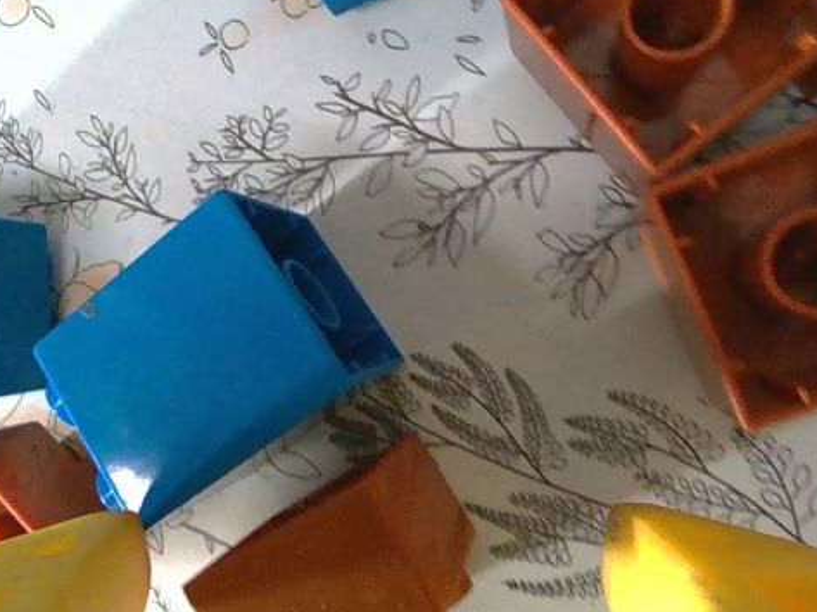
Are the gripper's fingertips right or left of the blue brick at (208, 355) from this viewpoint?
Right.
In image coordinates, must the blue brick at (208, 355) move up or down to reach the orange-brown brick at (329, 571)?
Down.
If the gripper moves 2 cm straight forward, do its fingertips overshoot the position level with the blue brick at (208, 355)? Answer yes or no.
Yes.
